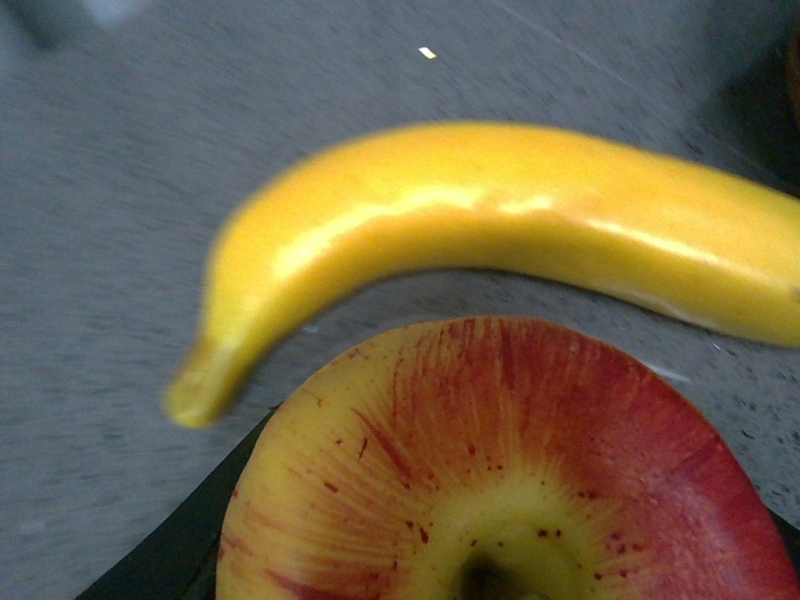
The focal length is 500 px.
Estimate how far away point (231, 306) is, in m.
0.133
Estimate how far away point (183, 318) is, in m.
0.160
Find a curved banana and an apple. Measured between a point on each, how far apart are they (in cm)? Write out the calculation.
Curved banana: pixel (679, 238), depth ~ 12.0 cm
Apple: pixel (463, 456), depth ~ 5.7 cm
Gap across the image ~ 6.9 cm
Depth gap = 12.0 - 5.7 = 6.3 cm
Distance = sqrt(gap across the image**2 + depth gap**2) = sqrt(6.9**2 + 6.3**2) = 9.3 cm
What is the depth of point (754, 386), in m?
0.137
